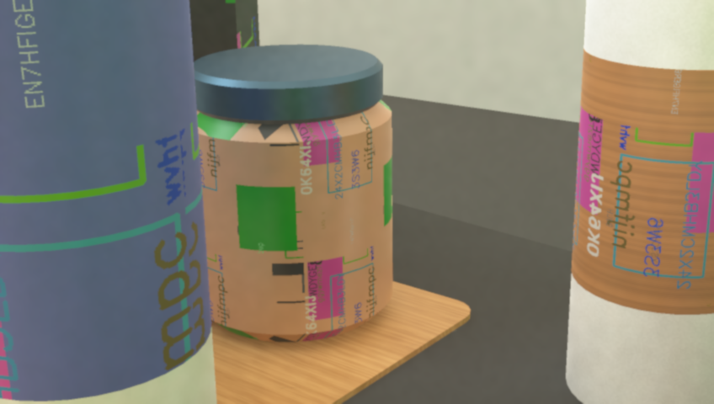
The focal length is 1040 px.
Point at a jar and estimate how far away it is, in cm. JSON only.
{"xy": [295, 189], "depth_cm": 35.8}
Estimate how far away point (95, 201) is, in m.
0.253
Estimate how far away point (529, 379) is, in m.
0.359
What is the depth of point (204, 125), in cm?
36.6
